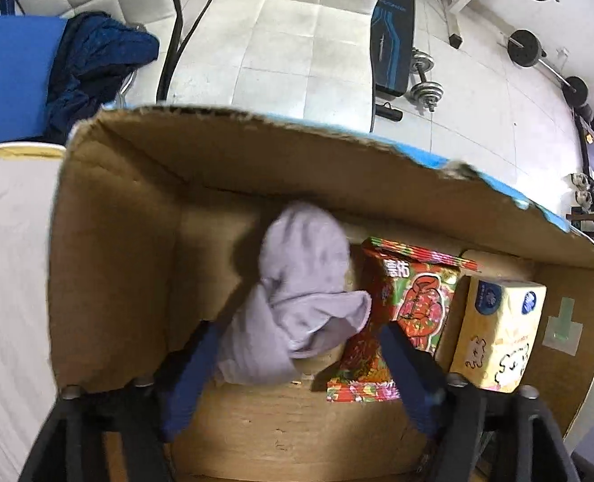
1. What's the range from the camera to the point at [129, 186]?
Approx. 3.3 inches
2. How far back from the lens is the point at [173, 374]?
Approx. 2.9 inches
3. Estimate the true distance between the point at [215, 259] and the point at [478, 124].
Approx. 49.7 inches
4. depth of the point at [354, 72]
Approx. 18.3 inches
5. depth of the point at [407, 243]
Approx. 6.6 inches
